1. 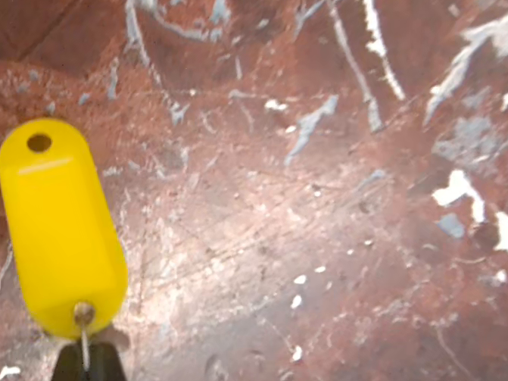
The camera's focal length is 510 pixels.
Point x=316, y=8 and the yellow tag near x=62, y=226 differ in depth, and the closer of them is the yellow tag near x=62, y=226.
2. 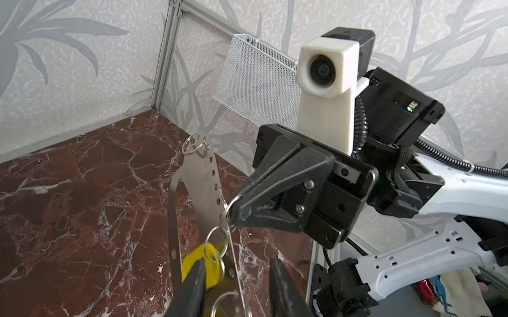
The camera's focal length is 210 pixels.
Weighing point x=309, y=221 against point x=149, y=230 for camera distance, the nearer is point x=309, y=221.
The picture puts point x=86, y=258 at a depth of 37.8 centimeters.
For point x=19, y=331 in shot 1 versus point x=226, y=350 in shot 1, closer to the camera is point x=19, y=331 in shot 1.
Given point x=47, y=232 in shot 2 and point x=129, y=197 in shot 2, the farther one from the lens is point x=129, y=197 in shot 2.
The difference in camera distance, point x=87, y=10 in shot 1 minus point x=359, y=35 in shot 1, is -3.2 centimeters.
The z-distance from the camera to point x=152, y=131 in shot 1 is 13.2 centimeters.
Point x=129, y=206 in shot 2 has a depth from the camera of 48.5 centimeters.
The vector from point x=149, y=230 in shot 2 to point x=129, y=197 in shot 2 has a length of 9.5 centimeters.
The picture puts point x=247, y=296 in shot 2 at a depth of 47.2 centimeters.
